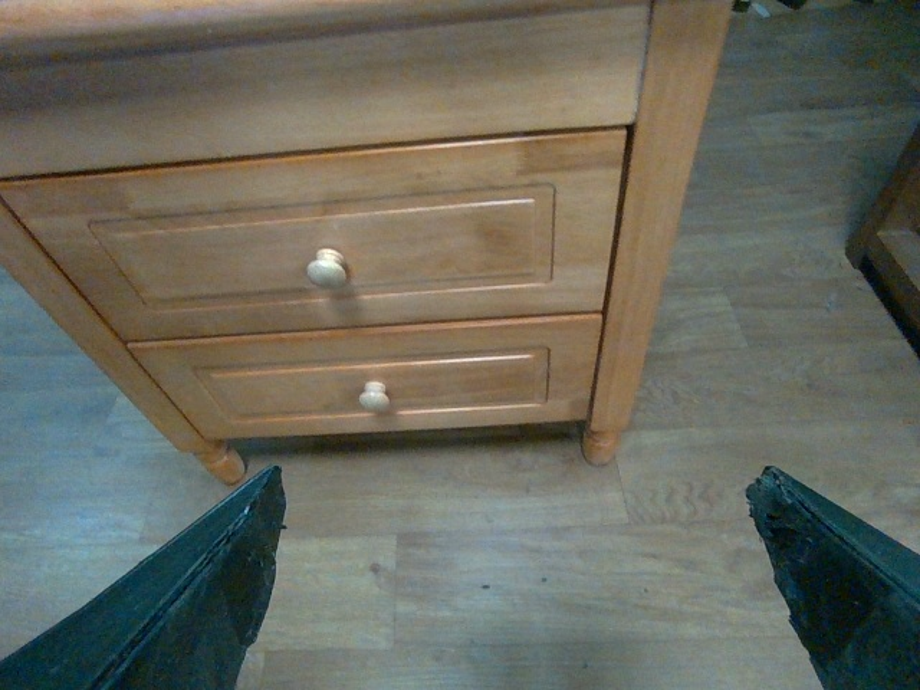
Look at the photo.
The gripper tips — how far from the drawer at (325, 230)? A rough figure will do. 29 cm
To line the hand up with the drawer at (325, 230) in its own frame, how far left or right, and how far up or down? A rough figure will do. 9 cm left, then 4 cm down
